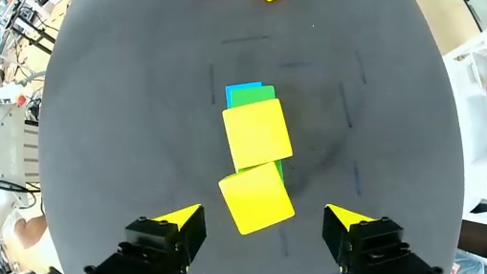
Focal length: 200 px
> What depth would a depth sensor at the camera report for the small yellow cube at 255,127 in m?
0.100 metres
> Give your best guess for how wide the small yellow cube at 255,127 is. Give it in m.
0.029 metres
